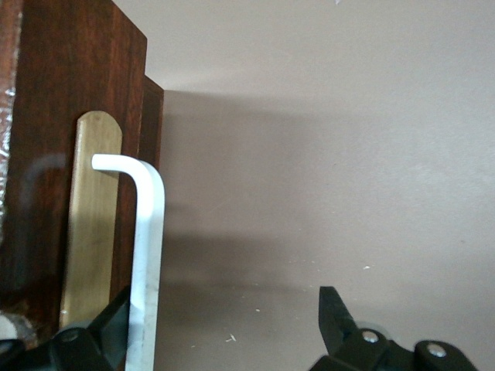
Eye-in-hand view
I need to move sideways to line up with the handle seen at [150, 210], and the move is 1.4 in left.
